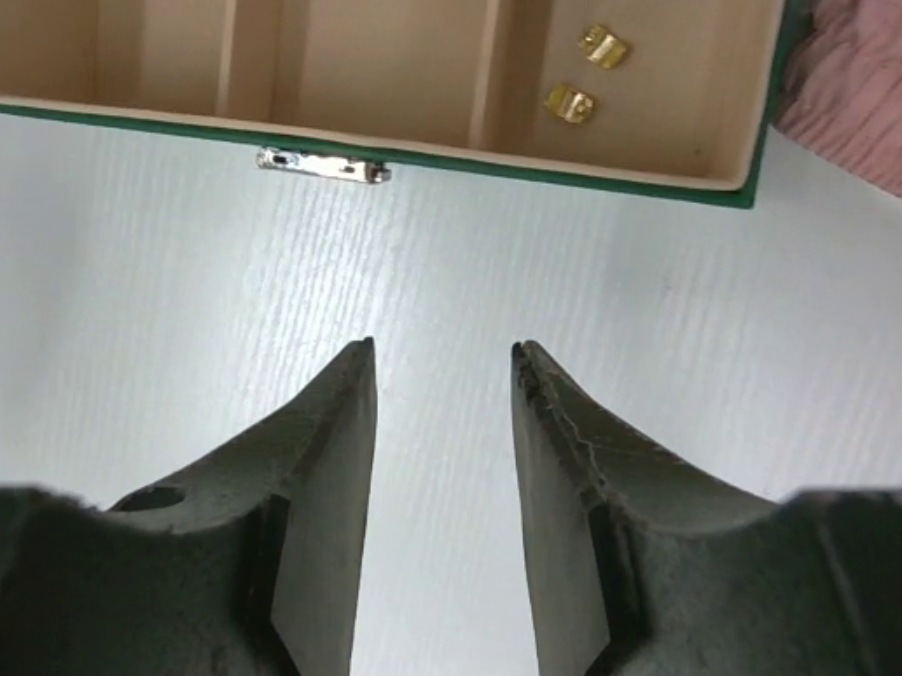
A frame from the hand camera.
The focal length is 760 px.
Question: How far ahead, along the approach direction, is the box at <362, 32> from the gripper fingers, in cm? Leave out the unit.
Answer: 14.0

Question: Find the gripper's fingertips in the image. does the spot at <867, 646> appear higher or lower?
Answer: lower

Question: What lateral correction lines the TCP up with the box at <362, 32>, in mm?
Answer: left: 27

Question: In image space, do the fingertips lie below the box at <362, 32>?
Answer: yes

